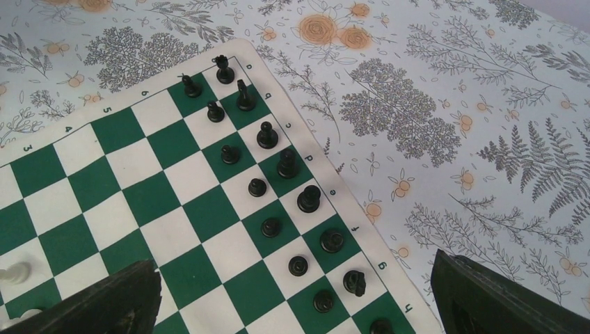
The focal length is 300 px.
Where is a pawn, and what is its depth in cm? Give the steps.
Location: (193, 90)
Endpoints: (181, 80), (198, 95)
Size in pixels = sqrt((198 - 181)^2 + (95 - 80)^2) = 23 px
True size: about 2.0 cm
Distance from the camera = focal length * true size / size in pixels = 300 * 2.0 / 23 = 26.1 cm
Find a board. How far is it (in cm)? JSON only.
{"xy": [124, 193], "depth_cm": 25.6}
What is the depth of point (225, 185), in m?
0.26
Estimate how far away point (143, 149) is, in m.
0.27
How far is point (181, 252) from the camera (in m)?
0.24
